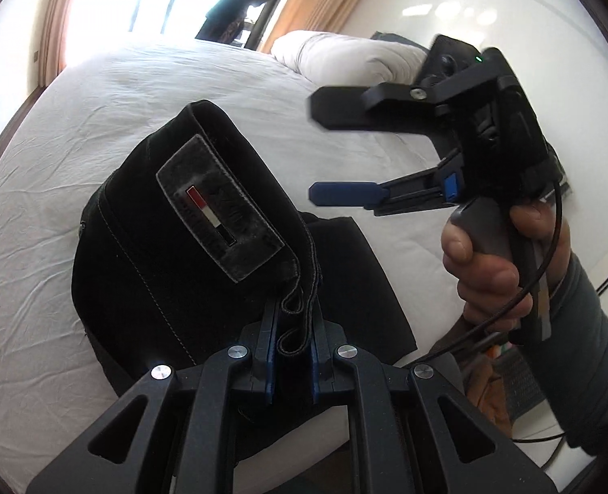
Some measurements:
Q1. Which lies at the greater depth: pixel column 414, row 349 or the white duvet seen at column 339, row 56?
A1. The white duvet seen at column 339, row 56.

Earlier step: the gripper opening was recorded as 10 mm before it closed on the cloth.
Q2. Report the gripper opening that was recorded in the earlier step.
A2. 10 mm

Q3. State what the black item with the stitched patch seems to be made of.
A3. Fabric, possibly denim

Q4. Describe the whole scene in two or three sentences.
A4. A dark gripper at the bottom of the view pinches a black fabric item with light stitching and a rectangular patch, lying on a bed with a white cover. On the right, a person's hand holds another black gripper device with a cable. A rolled white bundle, orange-brown curtains and a bright window are in the background.

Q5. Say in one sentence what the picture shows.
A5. A gripper grasps a piece of black stitched fabric on a white-covered bed while a person holds a second gripper on the right.

